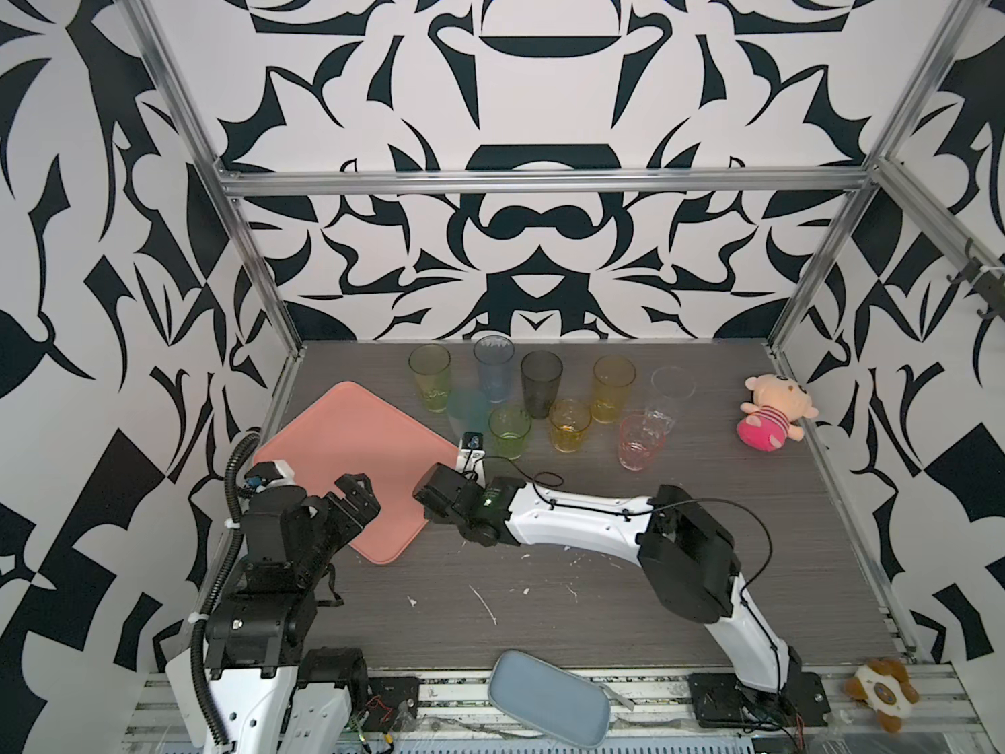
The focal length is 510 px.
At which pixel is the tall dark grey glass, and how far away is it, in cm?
(541, 371), 102.2 cm
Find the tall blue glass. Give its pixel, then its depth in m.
(494, 353), 1.066 m
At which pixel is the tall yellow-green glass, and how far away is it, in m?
(429, 363), 1.015 m
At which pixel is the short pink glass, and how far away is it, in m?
(642, 435), 1.031 m
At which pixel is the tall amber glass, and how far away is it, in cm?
(613, 373), 100.5 cm
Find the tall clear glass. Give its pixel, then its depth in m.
(671, 385), 0.983 m
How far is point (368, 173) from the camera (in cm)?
96.3
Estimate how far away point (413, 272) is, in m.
1.135
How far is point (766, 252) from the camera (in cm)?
111.3
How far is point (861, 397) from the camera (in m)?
0.995
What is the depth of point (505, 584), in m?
0.876
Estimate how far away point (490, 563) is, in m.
0.893
